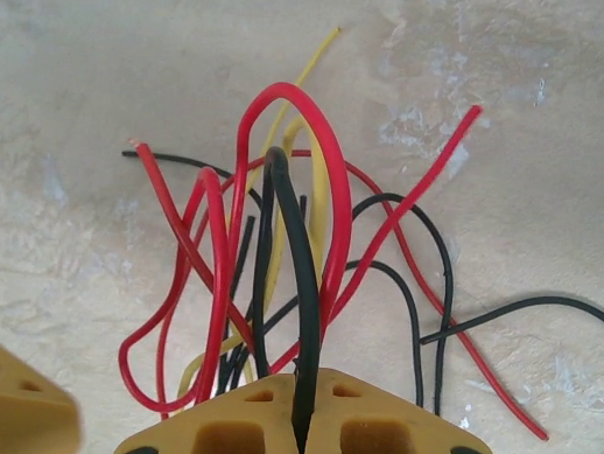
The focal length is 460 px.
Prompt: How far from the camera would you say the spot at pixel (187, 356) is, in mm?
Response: 239mm.

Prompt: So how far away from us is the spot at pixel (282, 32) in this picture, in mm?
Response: 234mm.

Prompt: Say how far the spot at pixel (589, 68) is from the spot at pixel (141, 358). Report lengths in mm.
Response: 255mm.

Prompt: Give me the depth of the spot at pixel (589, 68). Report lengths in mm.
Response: 193mm.

